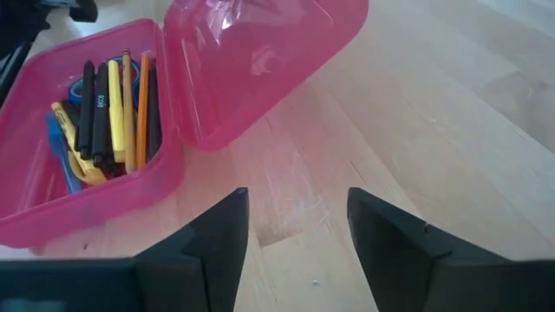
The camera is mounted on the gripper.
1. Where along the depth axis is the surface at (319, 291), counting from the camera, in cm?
Roughly 14.6 cm.
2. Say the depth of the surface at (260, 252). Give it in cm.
Roughly 16.5 cm.
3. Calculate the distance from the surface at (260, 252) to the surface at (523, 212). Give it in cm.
Roughly 14.6 cm.
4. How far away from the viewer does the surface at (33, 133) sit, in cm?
Roughly 23.2 cm.
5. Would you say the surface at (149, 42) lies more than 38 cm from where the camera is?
No.
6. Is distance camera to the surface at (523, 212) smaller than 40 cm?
Yes.
